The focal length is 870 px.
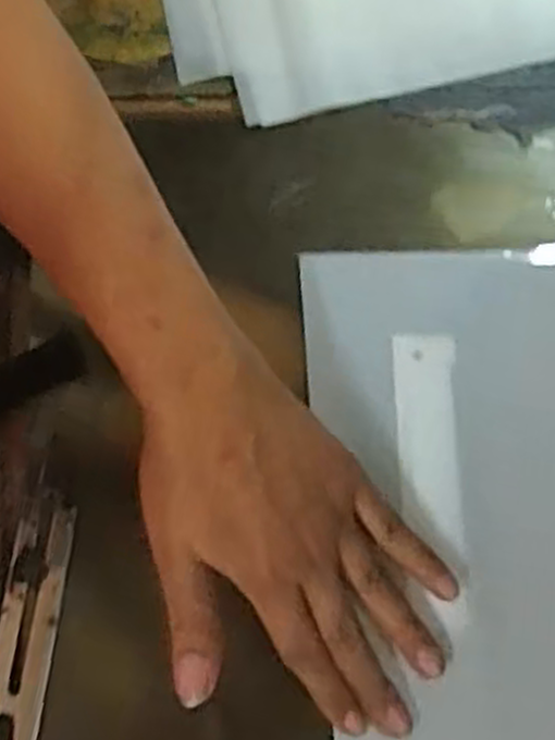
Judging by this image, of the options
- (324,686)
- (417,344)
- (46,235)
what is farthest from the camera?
(417,344)

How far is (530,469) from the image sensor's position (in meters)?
0.498

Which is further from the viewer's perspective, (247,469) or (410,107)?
(410,107)

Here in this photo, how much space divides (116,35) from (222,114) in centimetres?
8.1

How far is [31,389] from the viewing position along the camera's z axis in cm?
45.5

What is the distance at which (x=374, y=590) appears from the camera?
1.439ft

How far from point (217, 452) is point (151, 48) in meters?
0.248

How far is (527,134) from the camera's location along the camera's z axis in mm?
506

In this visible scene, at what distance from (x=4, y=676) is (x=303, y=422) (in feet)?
0.617

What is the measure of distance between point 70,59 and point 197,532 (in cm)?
21.6

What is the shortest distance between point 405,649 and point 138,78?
0.329m

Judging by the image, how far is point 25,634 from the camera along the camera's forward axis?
1.409 ft

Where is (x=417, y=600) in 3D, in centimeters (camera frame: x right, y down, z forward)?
(6.3, 10.5, 44.7)

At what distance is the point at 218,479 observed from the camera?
394mm

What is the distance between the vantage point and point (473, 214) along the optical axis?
1.685ft

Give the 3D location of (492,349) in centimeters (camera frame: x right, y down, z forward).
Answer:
(11.1, -1.3, 48.6)

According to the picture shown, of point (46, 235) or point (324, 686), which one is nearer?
point (46, 235)

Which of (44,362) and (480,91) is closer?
(44,362)

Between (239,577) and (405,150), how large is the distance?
0.256 metres

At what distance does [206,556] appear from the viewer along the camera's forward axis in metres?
0.401

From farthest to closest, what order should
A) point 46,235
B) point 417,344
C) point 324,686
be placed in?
point 417,344 → point 324,686 → point 46,235

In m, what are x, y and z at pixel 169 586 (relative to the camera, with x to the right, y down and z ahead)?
(-0.050, 0.094, 0.401)

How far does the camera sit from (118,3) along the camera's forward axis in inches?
19.13
